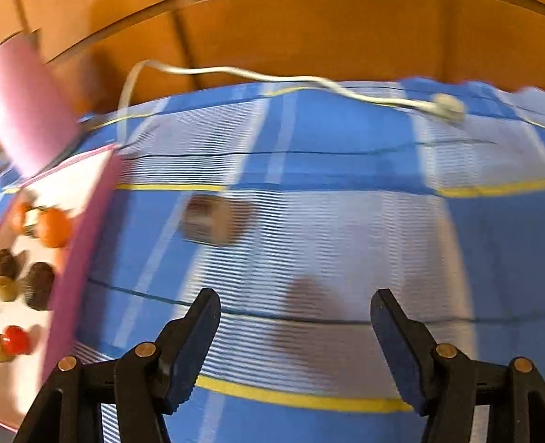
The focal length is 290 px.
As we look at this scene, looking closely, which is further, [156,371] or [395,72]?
[395,72]

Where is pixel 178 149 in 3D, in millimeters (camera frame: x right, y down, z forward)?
(-106, -78, 299)

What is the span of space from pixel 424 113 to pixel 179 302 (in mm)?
294

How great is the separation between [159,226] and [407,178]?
210mm

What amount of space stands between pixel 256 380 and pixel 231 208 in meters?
0.132

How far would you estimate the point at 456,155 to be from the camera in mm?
198

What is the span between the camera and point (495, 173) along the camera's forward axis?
0.587 feet

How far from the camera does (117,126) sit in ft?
1.258

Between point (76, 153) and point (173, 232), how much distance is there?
0.971 feet

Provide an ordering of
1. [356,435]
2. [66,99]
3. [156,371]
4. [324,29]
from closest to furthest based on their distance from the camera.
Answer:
[156,371], [356,435], [324,29], [66,99]

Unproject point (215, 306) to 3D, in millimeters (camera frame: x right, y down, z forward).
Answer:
(-23, 34, 109)

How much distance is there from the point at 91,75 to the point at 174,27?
0.211 m

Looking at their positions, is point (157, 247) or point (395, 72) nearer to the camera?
point (157, 247)

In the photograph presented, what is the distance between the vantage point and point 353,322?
0.487ft

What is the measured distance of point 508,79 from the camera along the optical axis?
0.284 m

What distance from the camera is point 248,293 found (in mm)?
175

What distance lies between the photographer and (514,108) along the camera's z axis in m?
0.259

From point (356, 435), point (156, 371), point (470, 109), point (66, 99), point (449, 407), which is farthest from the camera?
point (66, 99)

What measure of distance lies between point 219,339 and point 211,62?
0.393 metres

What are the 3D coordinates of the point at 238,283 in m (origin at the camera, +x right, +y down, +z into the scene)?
(-0.022, 0.040, 0.181)

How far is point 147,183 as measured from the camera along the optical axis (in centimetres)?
26.9

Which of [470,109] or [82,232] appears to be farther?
[470,109]

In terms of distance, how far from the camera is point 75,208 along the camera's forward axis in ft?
0.858
